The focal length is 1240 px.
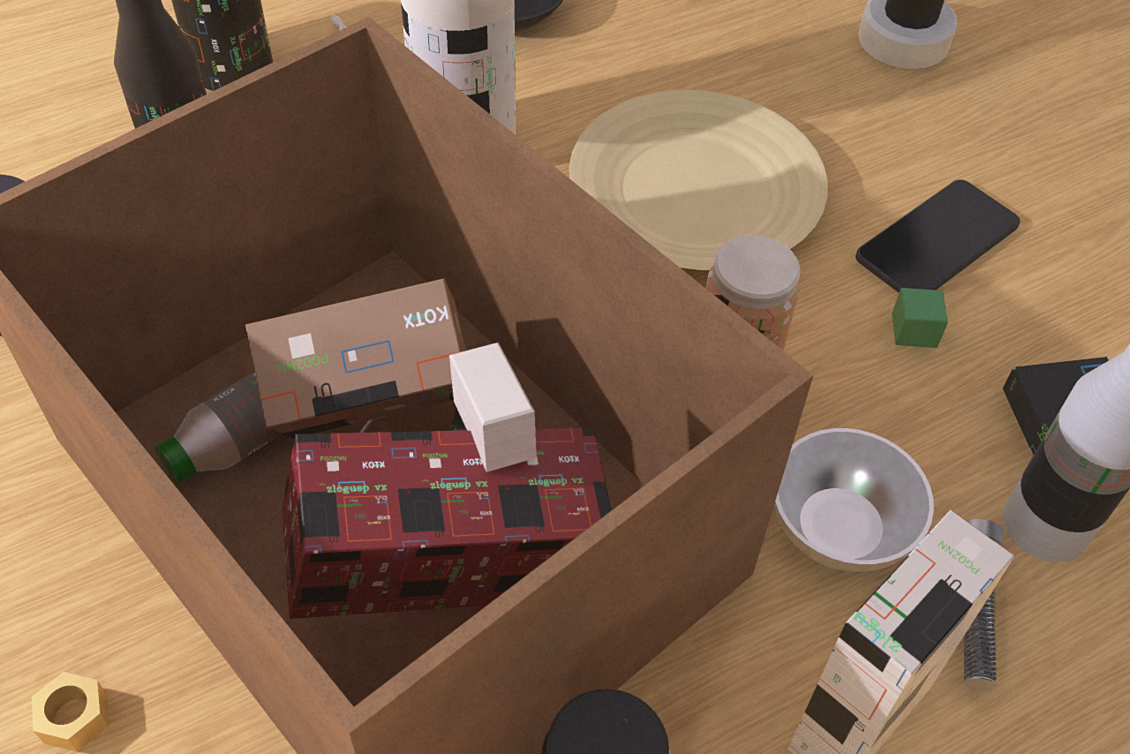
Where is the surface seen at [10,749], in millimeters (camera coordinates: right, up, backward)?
(-335, -225, -746)

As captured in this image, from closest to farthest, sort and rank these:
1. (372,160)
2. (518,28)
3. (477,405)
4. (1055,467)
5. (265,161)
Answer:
(477,405) < (1055,467) < (265,161) < (372,160) < (518,28)

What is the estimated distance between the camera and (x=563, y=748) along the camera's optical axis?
604 millimetres

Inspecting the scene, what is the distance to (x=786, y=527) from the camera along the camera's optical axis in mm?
809

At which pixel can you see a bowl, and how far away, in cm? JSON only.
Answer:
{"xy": [853, 500], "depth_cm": 86.4}

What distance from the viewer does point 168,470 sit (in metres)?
0.849

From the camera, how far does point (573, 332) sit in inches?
32.59

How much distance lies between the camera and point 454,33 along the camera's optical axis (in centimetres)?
93.2

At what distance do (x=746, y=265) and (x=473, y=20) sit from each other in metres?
0.286

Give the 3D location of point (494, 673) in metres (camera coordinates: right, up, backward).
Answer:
(-0.035, -0.146, -0.608)

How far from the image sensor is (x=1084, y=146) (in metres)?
1.101

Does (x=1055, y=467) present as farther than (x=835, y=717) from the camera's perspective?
Yes

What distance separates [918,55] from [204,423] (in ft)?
2.384

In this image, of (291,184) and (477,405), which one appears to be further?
(291,184)

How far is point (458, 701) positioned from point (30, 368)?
0.361 metres

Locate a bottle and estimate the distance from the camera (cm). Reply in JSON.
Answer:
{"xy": [218, 432], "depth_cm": 83.4}

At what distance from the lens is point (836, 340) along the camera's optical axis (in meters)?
0.957

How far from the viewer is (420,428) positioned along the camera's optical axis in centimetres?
89.3

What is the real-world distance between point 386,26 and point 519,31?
127 mm
